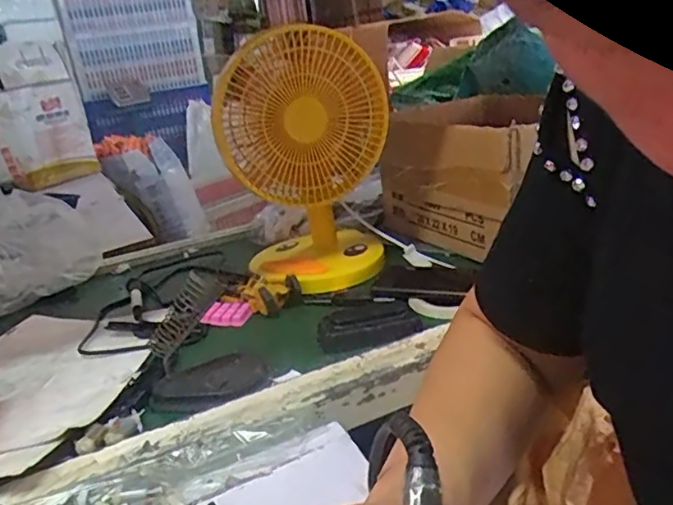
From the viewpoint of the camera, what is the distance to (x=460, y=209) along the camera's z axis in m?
0.771

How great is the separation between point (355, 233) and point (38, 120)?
1.163 metres

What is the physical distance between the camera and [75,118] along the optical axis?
5.874ft

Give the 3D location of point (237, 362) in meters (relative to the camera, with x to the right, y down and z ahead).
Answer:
(-0.101, 0.113, 0.593)

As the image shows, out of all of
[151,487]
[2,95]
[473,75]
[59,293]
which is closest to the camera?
[151,487]

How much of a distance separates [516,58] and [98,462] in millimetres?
877

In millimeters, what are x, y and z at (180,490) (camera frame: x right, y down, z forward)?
(-120, 184, 447)

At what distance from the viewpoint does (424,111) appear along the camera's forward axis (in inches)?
37.34

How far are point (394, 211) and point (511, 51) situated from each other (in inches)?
13.95

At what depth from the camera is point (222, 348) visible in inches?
24.92

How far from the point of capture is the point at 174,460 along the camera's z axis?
1.531ft

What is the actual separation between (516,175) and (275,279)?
1.066 feet

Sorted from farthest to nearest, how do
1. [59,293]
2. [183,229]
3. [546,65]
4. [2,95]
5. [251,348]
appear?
1. [183,229]
2. [2,95]
3. [546,65]
4. [59,293]
5. [251,348]

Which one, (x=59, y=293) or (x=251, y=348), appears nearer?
(x=251, y=348)

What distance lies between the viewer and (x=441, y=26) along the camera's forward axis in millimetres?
2327

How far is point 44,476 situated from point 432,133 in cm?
73.0

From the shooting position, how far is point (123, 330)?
27.39 inches

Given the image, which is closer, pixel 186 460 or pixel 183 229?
pixel 186 460

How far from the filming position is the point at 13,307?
2.773 ft

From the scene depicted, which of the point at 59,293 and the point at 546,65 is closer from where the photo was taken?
the point at 59,293

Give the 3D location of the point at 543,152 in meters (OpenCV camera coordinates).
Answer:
(0.107, -0.052, 0.299)

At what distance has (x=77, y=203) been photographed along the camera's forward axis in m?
1.277

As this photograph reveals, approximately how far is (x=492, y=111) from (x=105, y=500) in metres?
0.841
